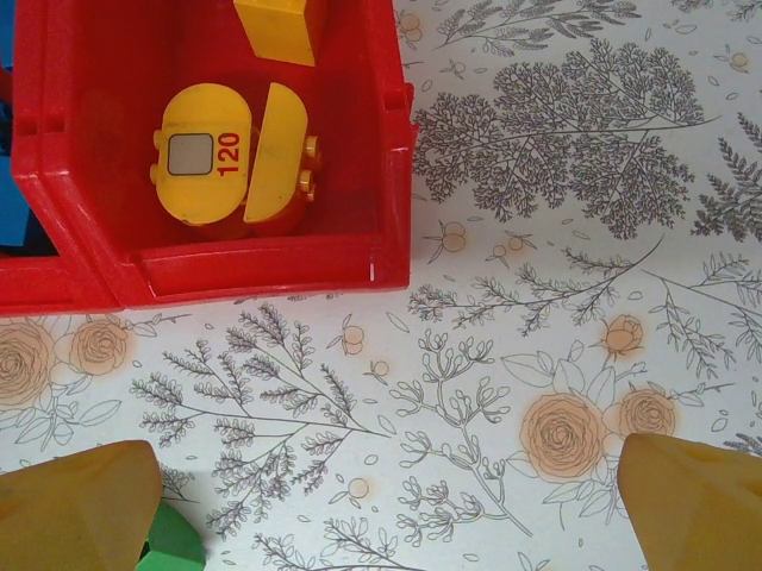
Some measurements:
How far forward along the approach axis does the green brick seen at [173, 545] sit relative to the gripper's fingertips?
2.2 inches
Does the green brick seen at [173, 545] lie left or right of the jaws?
left
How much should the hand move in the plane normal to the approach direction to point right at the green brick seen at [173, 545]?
3.4 inches left, 4.1 inches down
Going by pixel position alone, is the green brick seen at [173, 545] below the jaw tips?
yes
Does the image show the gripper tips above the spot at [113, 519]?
yes
